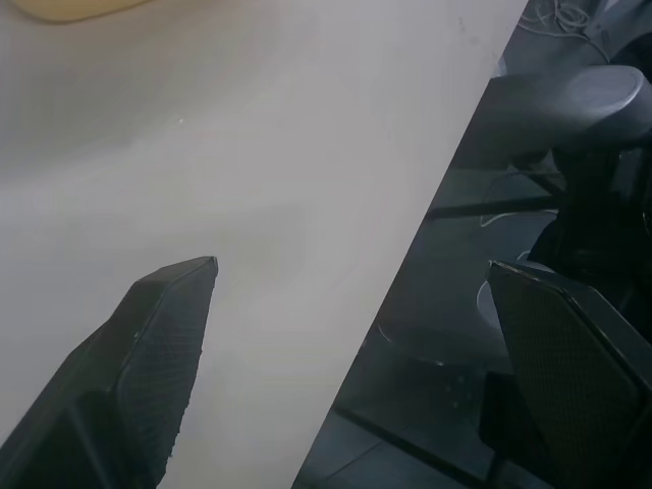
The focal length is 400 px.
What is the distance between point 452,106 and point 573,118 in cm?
20.1

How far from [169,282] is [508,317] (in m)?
0.074

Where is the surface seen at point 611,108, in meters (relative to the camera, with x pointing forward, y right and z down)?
(0.371, 0.268, -0.129)

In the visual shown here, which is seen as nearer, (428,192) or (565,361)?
(565,361)

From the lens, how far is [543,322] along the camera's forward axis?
0.255 ft

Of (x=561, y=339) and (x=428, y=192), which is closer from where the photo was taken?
(x=561, y=339)

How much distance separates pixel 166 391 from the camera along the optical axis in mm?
72

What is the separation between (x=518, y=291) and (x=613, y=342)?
0.084ft

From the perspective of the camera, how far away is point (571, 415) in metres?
0.070

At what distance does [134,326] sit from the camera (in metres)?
0.065

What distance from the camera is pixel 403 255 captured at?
0.232m

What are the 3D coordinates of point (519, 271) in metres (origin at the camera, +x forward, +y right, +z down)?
(0.089, 0.043, 0.006)

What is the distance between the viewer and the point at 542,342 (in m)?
0.078

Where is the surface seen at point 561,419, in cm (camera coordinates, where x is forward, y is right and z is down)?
(7.2, 4.3, 3.1)

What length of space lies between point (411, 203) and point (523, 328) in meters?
0.165

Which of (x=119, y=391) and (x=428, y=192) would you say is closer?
(x=119, y=391)

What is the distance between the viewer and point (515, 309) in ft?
0.290

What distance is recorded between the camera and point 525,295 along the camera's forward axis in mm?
85

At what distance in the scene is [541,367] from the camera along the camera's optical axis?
7.9 centimetres
